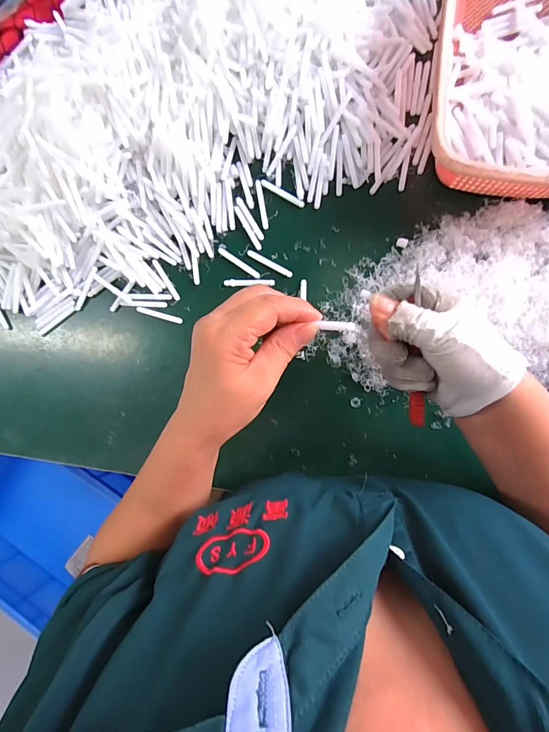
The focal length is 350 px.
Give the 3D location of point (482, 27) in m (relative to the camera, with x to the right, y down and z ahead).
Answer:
(0.222, -0.362, 0.374)

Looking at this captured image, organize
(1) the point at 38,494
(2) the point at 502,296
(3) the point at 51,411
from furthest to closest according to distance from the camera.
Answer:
(1) the point at 38,494 > (3) the point at 51,411 > (2) the point at 502,296

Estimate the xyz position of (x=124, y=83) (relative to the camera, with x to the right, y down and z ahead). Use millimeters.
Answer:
(-171, -322, 399)

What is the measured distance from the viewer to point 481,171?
1.003ft

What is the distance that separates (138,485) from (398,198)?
0.396 meters

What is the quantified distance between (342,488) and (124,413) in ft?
0.918

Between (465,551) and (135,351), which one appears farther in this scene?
(135,351)

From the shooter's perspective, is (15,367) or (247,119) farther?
(15,367)

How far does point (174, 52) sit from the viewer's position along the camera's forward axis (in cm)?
39.5

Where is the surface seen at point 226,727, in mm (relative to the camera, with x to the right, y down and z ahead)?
(-18, 136, 132)

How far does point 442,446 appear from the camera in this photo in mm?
369

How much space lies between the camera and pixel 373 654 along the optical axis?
0.543ft

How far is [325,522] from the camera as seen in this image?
0.231 meters

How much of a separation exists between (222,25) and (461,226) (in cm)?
34.4

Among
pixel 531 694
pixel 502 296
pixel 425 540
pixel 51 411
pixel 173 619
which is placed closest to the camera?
pixel 531 694

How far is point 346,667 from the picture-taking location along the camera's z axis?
0.155 metres

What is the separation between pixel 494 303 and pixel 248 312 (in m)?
0.256

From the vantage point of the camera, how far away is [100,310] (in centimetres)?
43.7

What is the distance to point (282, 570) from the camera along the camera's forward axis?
199mm

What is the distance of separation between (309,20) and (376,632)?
21.67 inches

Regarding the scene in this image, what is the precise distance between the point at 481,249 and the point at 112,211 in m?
0.414

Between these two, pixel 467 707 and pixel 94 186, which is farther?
pixel 94 186

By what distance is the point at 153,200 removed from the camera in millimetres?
417
